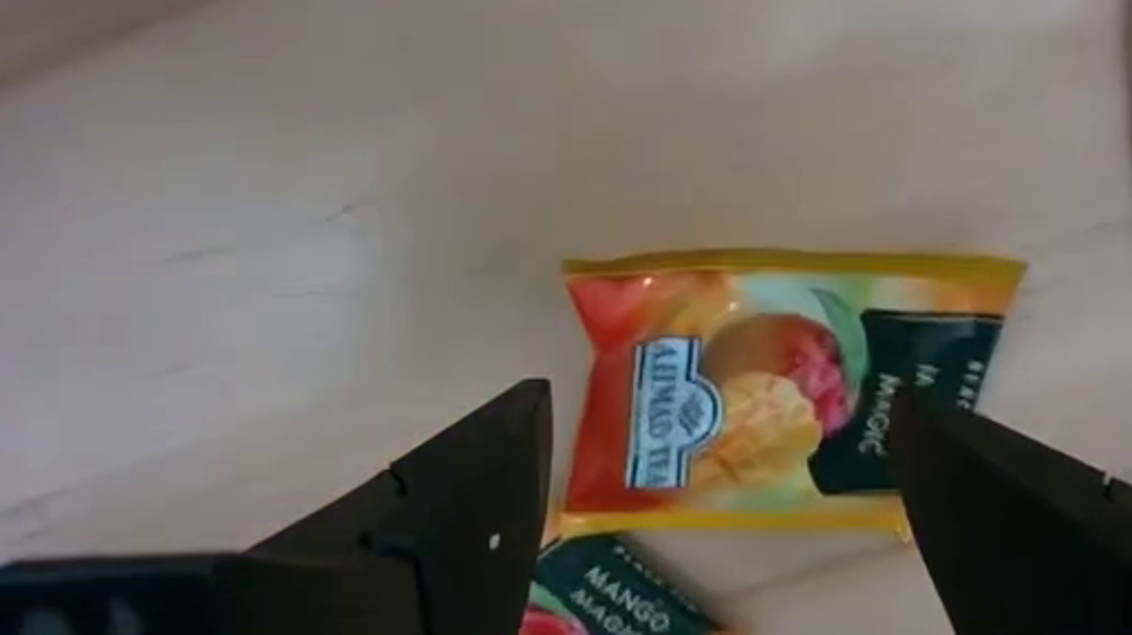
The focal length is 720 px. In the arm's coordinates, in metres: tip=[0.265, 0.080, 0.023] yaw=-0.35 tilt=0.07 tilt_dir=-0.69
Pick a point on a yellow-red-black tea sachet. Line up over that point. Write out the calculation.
Yellow-red-black tea sachet: at (782, 395)
Spot straight below the gripper: (711, 343)
Gap right in the picture ~ 0.014 m
Gap up in the picture ~ -0.011 m
Picture right, in the arm's axes = (cos(yaw), sin(yaw)) = (cos(-0.35), sin(-0.35)) = (0.939, -0.343)
Picture up, in the arm's axes = (-sin(yaw), cos(yaw)) = (0.343, 0.939)
Move = gap right * picture right + gap up * picture up = 0.014 * (0.939, -0.343) + (-0.011) * (0.343, 0.939) = (0.009, -0.015) m
Goal = tip + move = (0.265, 0.080) + (0.009, -0.015) = (0.274, 0.065) m
Distance to move = sqrt(0.009**2 + (-0.015)**2) = 0.017 m
Lined up before moving (within 0.02 m)? 0.017 < 0.02, so yes
